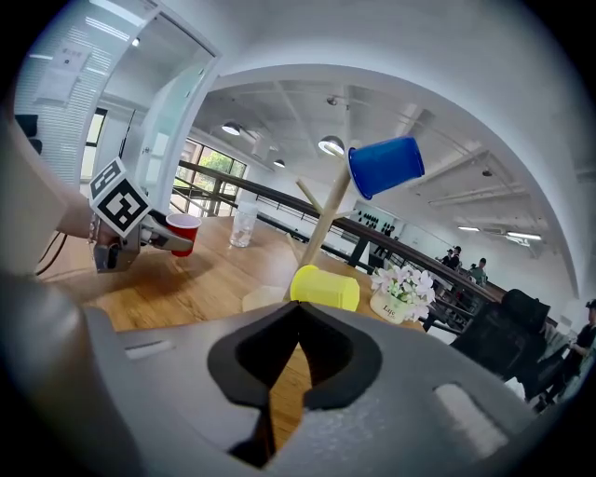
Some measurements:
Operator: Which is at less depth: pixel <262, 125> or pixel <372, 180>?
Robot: pixel <372, 180>
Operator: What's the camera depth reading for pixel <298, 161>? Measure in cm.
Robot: 649
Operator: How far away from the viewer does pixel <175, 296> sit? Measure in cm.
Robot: 18
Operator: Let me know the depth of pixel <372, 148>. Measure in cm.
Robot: 13
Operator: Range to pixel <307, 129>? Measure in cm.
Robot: 410
